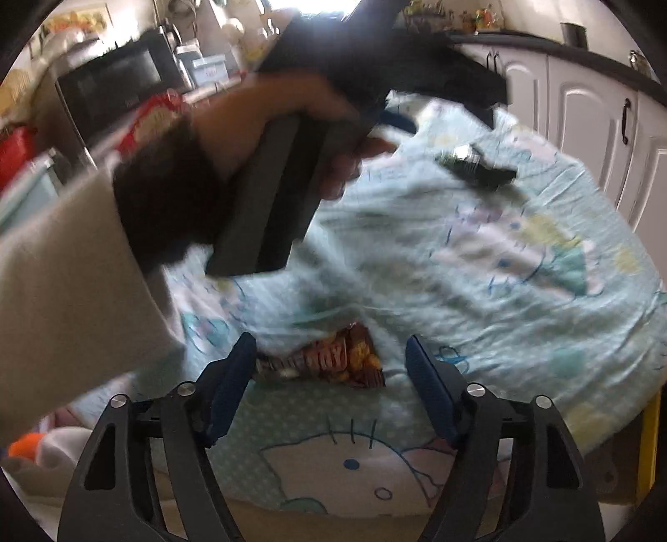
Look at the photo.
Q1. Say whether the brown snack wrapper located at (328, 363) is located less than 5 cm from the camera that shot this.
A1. no

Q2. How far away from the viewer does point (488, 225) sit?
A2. 16.1 cm

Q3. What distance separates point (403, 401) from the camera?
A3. 10.6 cm

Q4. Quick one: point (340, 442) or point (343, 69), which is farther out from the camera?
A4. point (340, 442)

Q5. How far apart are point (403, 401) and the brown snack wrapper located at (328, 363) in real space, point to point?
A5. 4.1 cm

